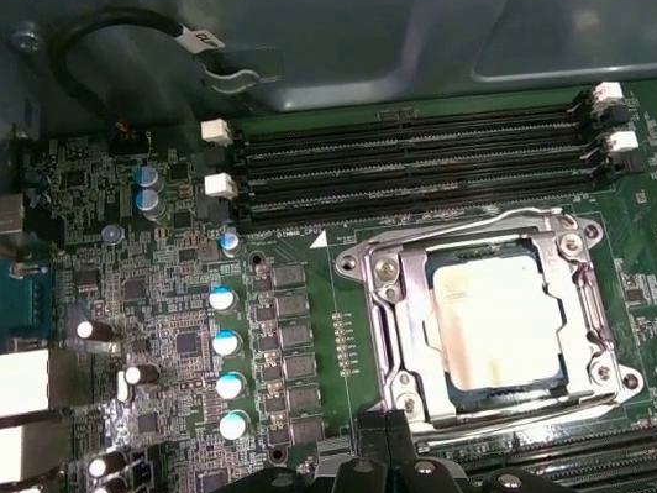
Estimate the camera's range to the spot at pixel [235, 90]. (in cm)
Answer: 17.4 cm
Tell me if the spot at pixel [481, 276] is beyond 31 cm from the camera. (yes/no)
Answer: no
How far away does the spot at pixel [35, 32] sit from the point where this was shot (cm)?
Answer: 13.4 cm
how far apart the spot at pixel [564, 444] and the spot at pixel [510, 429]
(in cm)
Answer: 1.9 cm
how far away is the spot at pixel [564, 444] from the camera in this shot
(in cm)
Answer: 16.2 cm
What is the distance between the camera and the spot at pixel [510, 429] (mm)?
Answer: 162 mm
